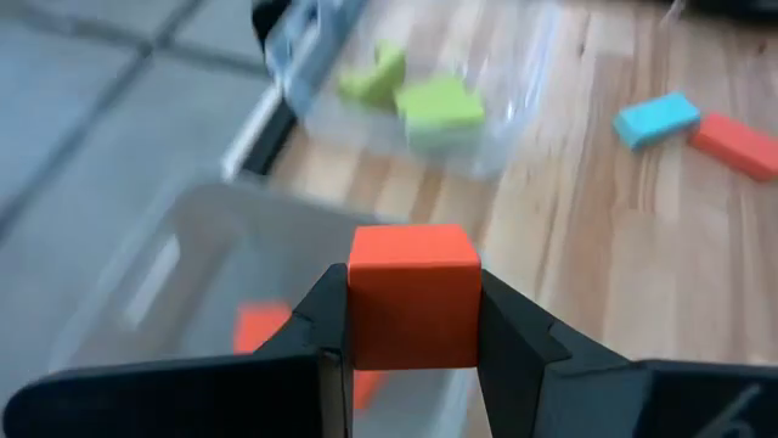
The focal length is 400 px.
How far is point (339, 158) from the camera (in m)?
0.335
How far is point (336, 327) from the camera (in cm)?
7.2
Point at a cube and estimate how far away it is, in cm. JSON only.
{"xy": [663, 116], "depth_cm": 31.9}
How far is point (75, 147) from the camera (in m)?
1.403
